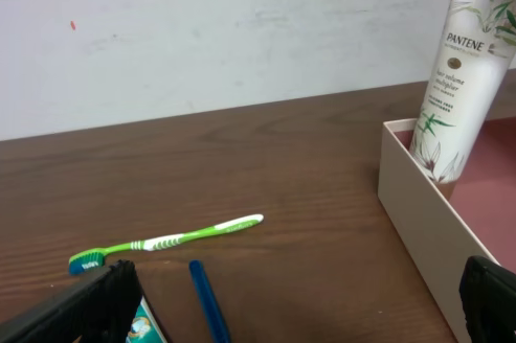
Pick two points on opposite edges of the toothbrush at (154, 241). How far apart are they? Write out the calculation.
Actual size ≈ 18.1 cm
Edges: (69, 265), (258, 214)
Size in the image = √((258 − 69)² + (265 − 214)²) = 196 px
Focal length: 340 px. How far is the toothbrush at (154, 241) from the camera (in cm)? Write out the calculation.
Distance = focal length × actual size ÷ size in the image = 340 × 18.1 ÷ 196 = 31.4 cm
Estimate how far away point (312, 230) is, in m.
0.340
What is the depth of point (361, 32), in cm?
58.3
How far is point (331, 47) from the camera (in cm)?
58.7
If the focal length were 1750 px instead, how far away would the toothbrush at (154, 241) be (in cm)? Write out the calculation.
Distance = focal length × actual size ÷ size in the image = 1750 × 18.1 ÷ 196 = 161.6 cm
